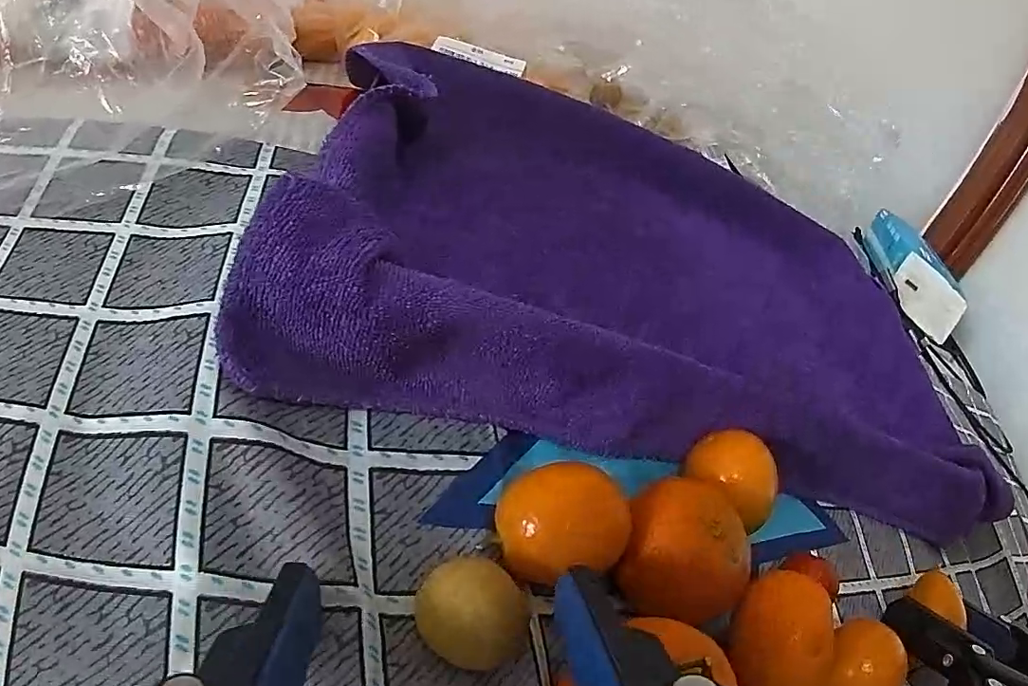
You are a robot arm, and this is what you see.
**Question:** nearer the camera? the yellow-green fruit or the purple towel
(1) the yellow-green fruit
(2) the purple towel
**Answer:** 1

**Question:** How far do you reckon the yellow-green fruit at (473, 613) is from the purple towel at (542, 265)?
(1) 0.025 m
(2) 0.148 m
(3) 0.082 m
(4) 0.045 m
**Answer:** 2

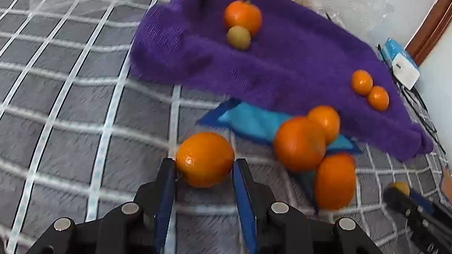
**Question:** nearer the camera? the purple towel or the orange
(1) the purple towel
(2) the orange
**Answer:** 2

**Question:** How far do you reckon the checked grey bedsheet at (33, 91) is from the orange at (205, 159)?
(1) 0.130 m
(2) 0.577 m
(3) 0.274 m
**Answer:** 1

